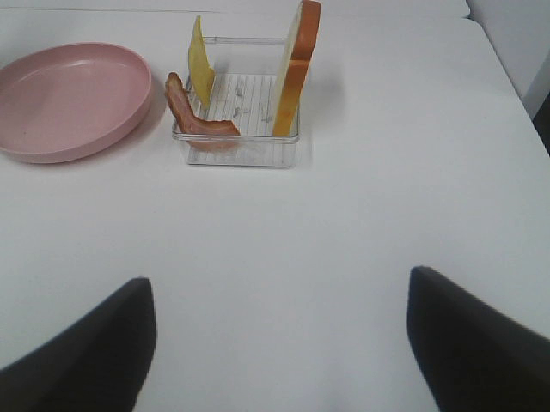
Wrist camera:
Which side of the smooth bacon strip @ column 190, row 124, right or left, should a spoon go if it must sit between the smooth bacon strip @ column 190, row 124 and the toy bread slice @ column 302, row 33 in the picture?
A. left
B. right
B. right
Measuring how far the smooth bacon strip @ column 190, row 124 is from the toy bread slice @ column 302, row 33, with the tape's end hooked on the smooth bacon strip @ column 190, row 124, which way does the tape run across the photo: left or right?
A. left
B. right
B. right
